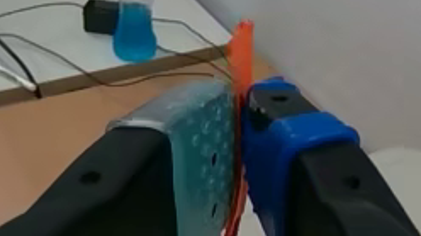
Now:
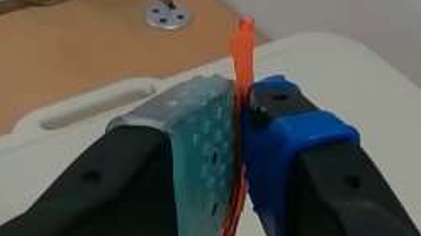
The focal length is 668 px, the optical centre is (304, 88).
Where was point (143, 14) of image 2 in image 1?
hidden
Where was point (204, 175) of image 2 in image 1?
on the gripper
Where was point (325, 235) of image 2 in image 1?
on the gripper
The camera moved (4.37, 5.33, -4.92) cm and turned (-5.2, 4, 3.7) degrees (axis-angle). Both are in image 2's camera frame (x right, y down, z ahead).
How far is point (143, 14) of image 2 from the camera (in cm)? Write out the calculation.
Same point in image 1: hidden, so can't triangulate
Estimated depth: about 105.9 cm
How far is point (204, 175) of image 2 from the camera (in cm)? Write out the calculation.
Same point in image 1: it moves with the camera, so can't triangulate
Estimated depth: about 11.4 cm
